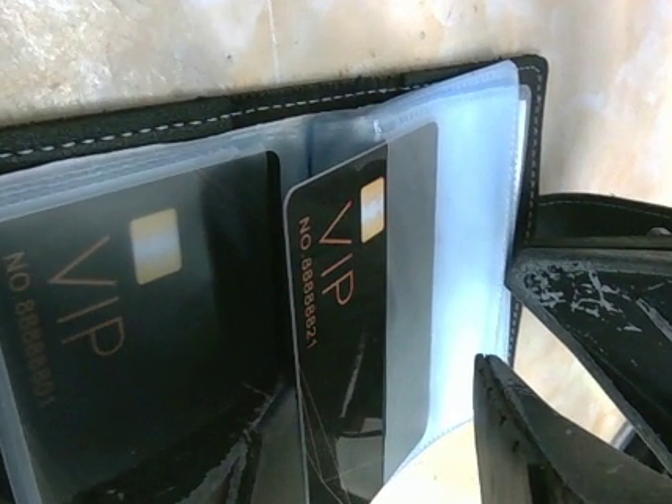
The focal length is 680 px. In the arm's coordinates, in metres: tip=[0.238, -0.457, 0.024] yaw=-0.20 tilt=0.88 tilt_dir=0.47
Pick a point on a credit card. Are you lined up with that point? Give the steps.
Credit card: at (338, 201)
Spot straight below the gripper: (383, 368)
Gap right in the picture ~ -0.017 m
Gap up in the picture ~ 0.042 m
Picture right, in the arm's axes = (cos(yaw), sin(yaw)) = (cos(-0.20), sin(-0.20)) = (0.980, -0.199)
Picture up, in the arm's axes = (-sin(yaw), cos(yaw)) = (0.199, 0.980)
Move = gap right * picture right + gap up * picture up = -0.017 * (0.980, -0.199) + 0.042 * (0.199, 0.980) = (-0.008, 0.045) m
Goal = tip + move = (0.238, -0.457) + (-0.008, 0.045) = (0.230, -0.412) m
Distance to move = sqrt((-0.008)**2 + 0.045**2) = 0.046 m
Lined up (within 0.02 m)? 0.046 >= 0.02, so no
